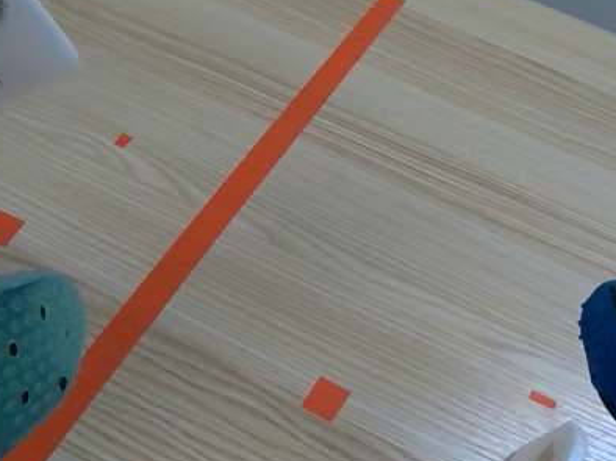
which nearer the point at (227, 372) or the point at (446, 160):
point at (227, 372)
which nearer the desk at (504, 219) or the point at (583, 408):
point at (583, 408)
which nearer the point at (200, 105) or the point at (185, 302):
point at (185, 302)
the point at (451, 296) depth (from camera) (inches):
14.1
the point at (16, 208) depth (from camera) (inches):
15.3
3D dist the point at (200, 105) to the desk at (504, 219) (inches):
8.6
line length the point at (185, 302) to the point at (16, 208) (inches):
4.8
